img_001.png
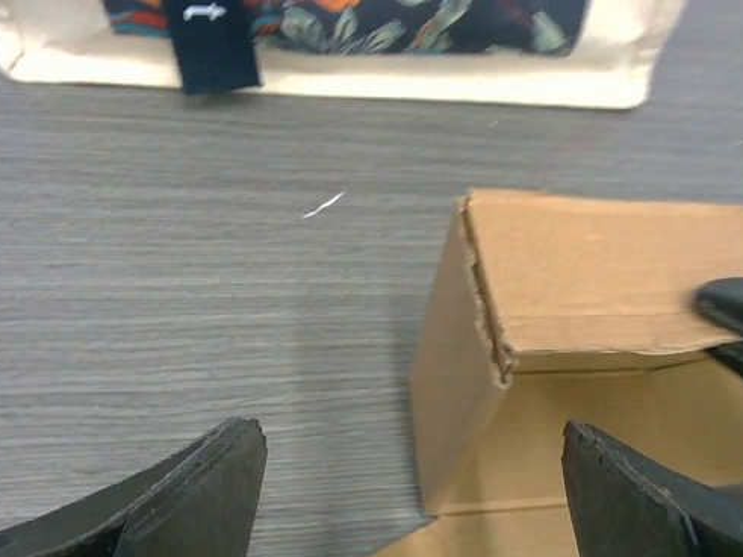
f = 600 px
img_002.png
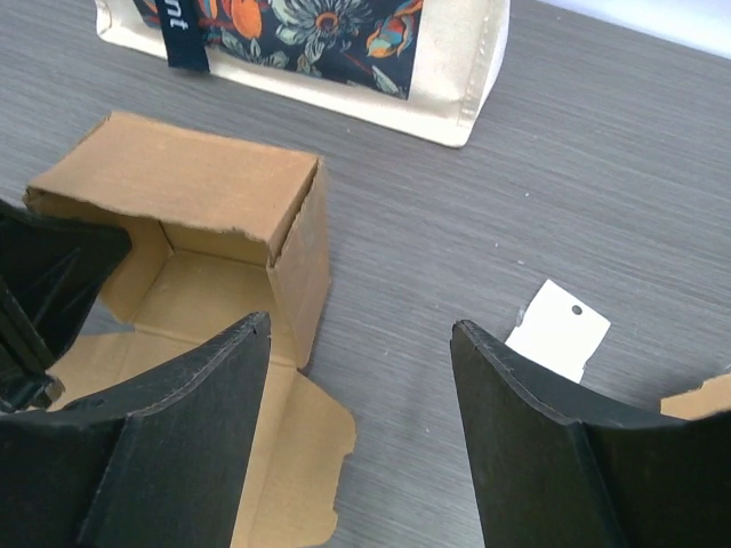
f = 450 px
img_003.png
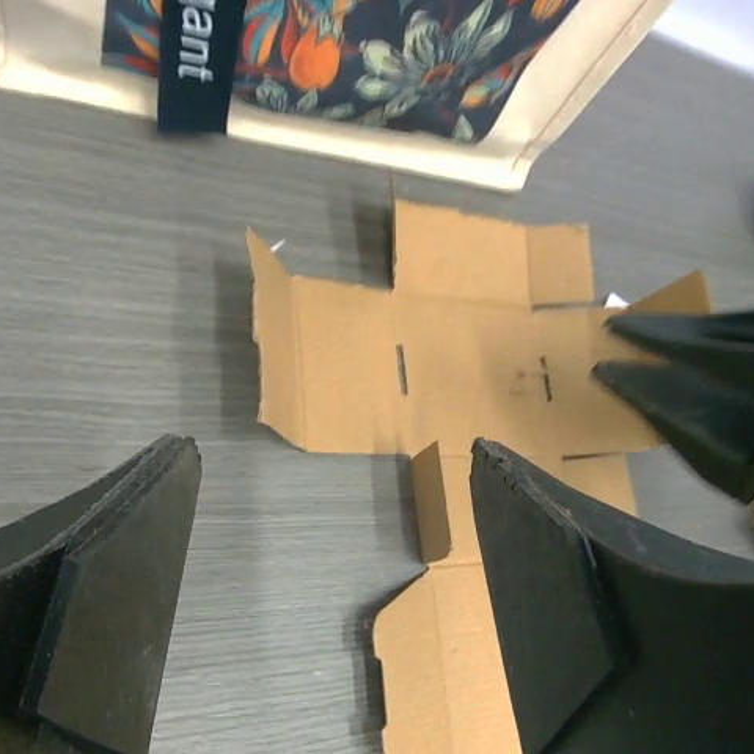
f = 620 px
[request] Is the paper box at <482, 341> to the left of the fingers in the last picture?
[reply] No.
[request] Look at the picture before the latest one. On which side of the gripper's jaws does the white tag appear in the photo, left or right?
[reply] right
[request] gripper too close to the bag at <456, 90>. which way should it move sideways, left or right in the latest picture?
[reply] left
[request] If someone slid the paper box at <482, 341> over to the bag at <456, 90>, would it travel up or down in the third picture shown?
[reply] up
